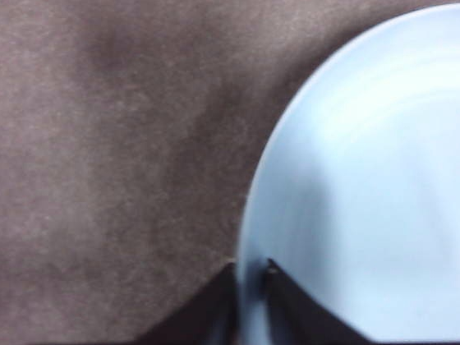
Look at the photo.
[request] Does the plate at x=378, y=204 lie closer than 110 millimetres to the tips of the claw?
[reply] yes
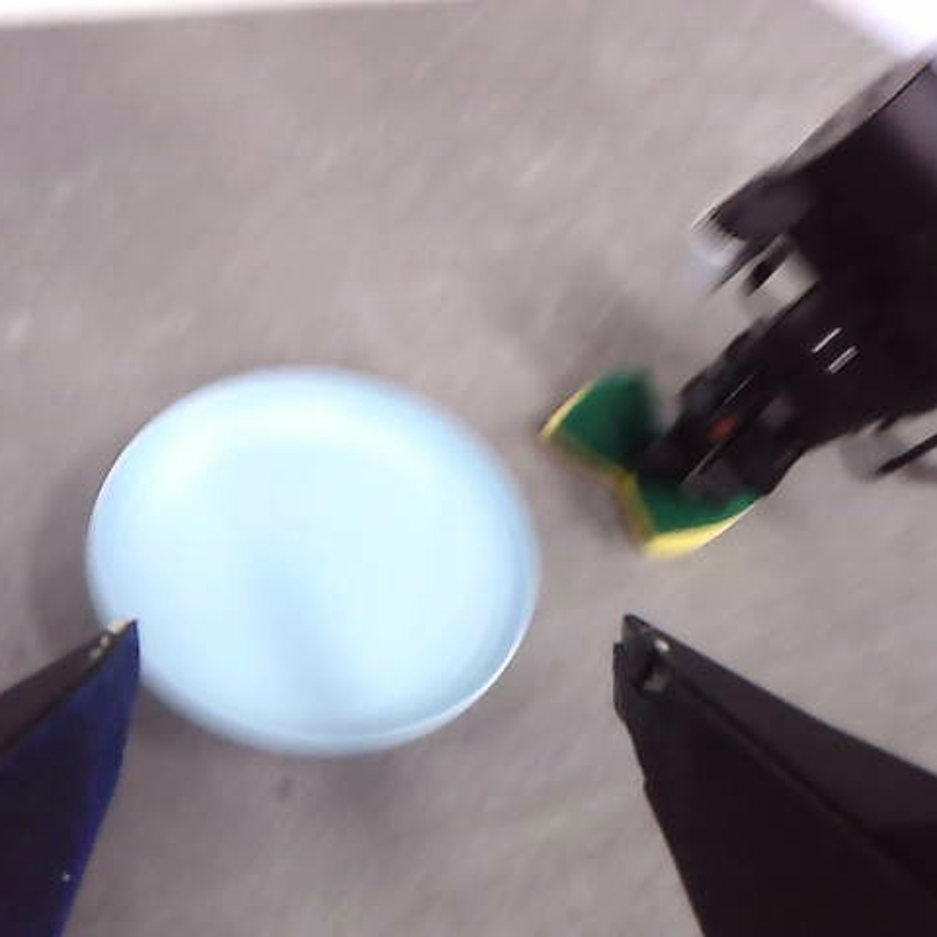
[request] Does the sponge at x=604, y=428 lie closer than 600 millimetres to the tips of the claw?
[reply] yes
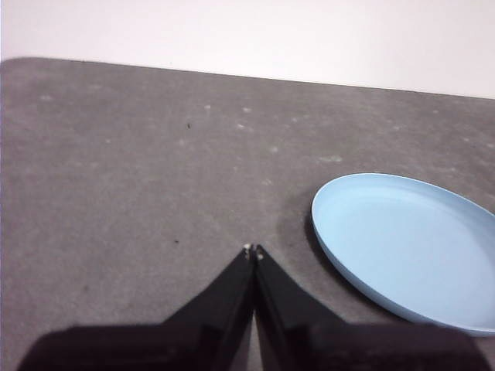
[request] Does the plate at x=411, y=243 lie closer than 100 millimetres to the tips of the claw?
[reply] no
